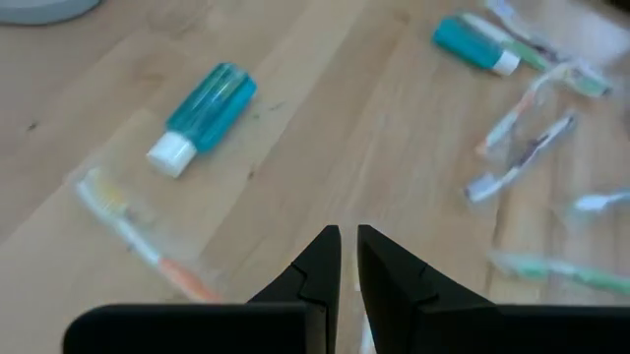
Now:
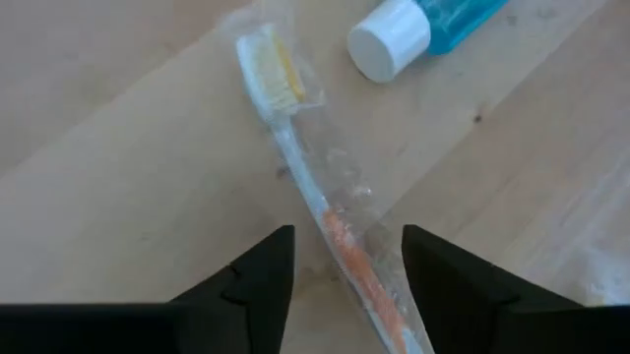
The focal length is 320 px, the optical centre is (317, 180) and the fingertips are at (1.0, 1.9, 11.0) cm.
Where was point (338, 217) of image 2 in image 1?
[172, 263]
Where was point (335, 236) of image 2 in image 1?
[174, 275]
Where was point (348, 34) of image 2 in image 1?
[146, 160]
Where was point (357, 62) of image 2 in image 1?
[158, 169]
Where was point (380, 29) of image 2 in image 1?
[160, 153]
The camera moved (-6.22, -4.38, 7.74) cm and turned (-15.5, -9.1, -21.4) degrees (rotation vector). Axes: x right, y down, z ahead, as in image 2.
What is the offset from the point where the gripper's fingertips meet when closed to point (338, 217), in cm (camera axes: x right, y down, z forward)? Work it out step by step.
Match in image 1: (172, 263)
Lens distortion: small
With the camera's turn undone = (172, 263) rotated by (15.5, 9.1, 21.4) degrees = (227, 129)
Disparity in x = 227 - 338 = -111 px
Pixels from centre = 227 - 317 = -90 px
Depth = (focal length * move right - pixels from centre * move ahead) / disparity = (320 * (-6.22) - (-90) * 7.74) / (-111) = (-1990.4 - (-696.6)) / (-111) = -1293.8 / (-111) = 11.7 cm
Right of the camera = (x - centre x) * depth / focal length = (338 - 317) * 11.7 / 320 = 0.8 cm
Down from the camera = (y - centre y) * depth / focal length = (217 - 180) * 11.7 / 320 = 1.4 cm
From the fingertips = (right, down, depth) - fingertips = (0.8, 1.4, 11.7) - (1.0, 1.9, 11.0) = (-0.2, -0.5, 0.7) cm
Between the fingers? maybe
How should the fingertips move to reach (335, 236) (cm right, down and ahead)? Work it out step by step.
Match in image 1: (174, 275)
Lens distortion: small
With the camera's turn undone = (174, 275) rotated by (15.5, 9.1, 21.4) degrees = (226, 140)
Disparity in x = 226 - 335 = -109 px
Pixels from centre = 226 - 317 = -91 px
Depth = (focal length * move right - pixels from centre * move ahead) / disparity = (320 * (-6.22) - (-91) * 7.74) / (-109) = (-1990.4 - (-704.34)) / (-109) = -1286.06 / (-109) = 11.8 cm
Right of the camera = (x - centre x) * depth / focal length = (335 - 317) * 11.8 / 320 = 0.7 cm
Down from the camera = (y - centre y) * depth / focal length = (236 - 180) * 11.8 / 320 = 2.1 cm
From the fingertips = (right, down, depth) - fingertips = (0.7, 2.1, 11.8) - (1.0, 1.9, 11.0) = (-0.3, 0.2, 0.8) cm
Between the fingers? maybe
